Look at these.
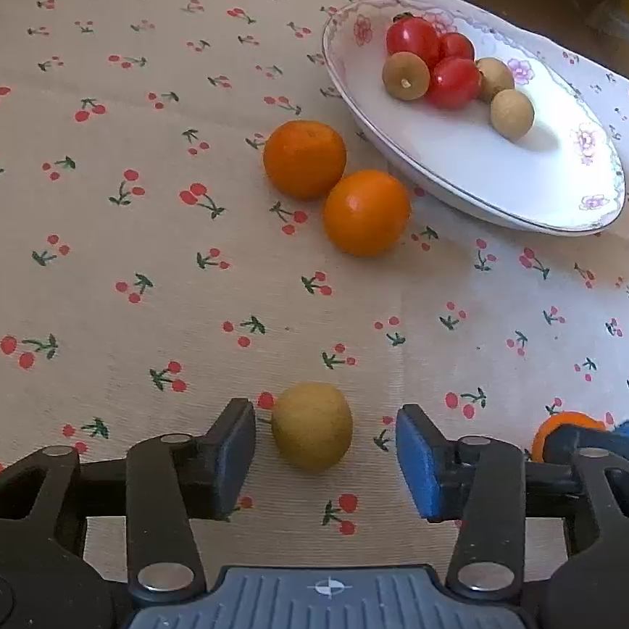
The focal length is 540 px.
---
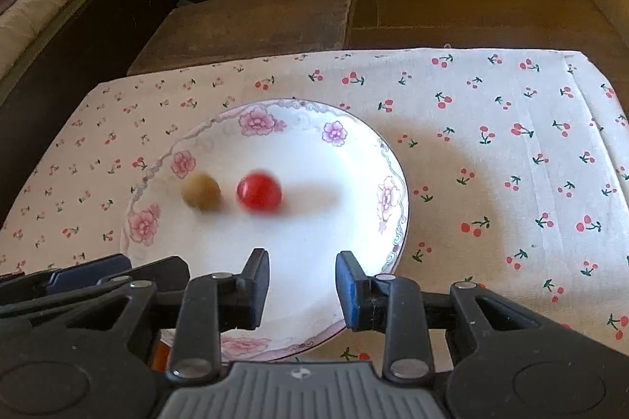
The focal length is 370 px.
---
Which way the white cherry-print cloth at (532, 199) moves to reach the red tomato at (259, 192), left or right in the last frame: left.
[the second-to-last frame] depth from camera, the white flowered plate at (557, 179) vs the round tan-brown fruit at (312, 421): farther
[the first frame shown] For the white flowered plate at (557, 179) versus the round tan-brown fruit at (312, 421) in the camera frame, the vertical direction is up.
